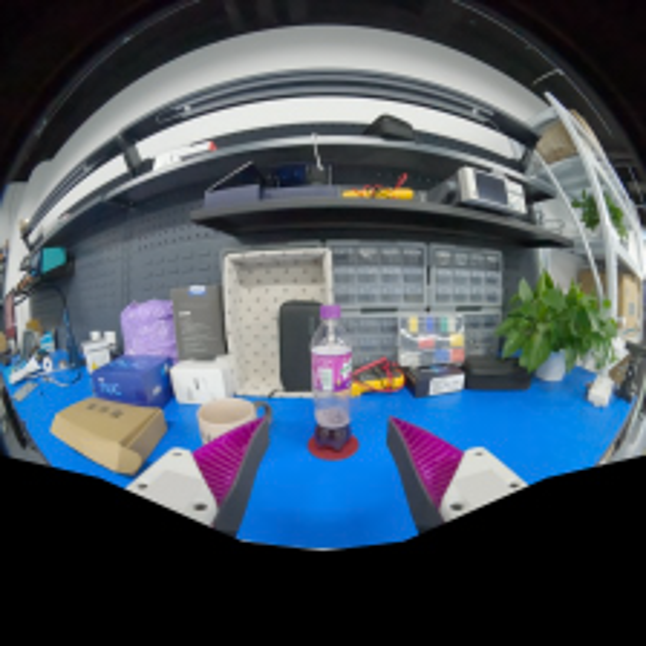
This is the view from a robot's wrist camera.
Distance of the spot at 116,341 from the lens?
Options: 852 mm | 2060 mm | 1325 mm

852 mm

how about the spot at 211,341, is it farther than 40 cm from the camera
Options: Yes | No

Yes

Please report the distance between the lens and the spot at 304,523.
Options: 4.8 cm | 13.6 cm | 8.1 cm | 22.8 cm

22.8 cm

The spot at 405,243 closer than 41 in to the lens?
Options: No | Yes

Yes

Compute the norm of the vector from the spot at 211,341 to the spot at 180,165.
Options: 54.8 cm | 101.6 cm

54.8 cm

